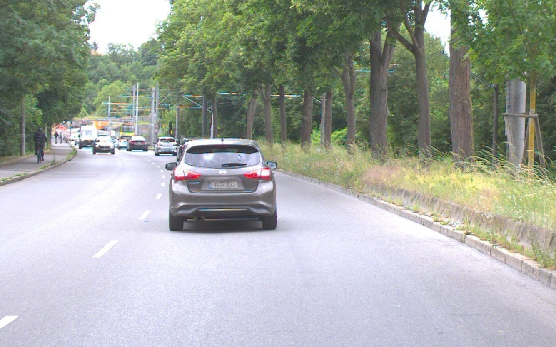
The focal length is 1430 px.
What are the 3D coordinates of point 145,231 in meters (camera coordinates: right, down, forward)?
(-2.11, 0.93, 22.91)

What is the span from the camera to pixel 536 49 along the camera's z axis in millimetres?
28472

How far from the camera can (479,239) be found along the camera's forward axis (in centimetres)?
2009

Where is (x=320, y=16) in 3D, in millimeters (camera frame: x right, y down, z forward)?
(1257, -4622, 42163)

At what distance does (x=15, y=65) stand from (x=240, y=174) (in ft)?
143

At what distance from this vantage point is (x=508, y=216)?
2039 centimetres

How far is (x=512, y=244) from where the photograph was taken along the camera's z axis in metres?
18.0

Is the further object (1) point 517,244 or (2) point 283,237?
(2) point 283,237

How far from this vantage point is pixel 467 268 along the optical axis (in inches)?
650

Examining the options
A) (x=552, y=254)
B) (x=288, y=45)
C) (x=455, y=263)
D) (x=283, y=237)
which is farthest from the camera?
(x=288, y=45)

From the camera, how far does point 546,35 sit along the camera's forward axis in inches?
1118

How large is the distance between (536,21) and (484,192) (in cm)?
619

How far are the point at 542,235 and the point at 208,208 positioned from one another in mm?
6285

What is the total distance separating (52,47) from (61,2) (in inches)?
227

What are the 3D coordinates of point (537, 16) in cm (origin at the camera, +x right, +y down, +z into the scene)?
(524, -315, 2864)

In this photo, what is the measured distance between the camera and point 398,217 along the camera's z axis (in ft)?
88.5

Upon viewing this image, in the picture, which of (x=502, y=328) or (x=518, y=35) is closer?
(x=502, y=328)

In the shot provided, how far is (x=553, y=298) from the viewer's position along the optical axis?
44.1 feet

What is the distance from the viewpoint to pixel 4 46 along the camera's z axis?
6243 cm

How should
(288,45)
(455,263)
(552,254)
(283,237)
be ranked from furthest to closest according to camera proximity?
(288,45) → (283,237) → (455,263) → (552,254)

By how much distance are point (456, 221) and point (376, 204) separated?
8.38 metres

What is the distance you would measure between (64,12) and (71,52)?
8.39 meters

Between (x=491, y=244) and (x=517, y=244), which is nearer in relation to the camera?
(x=517, y=244)
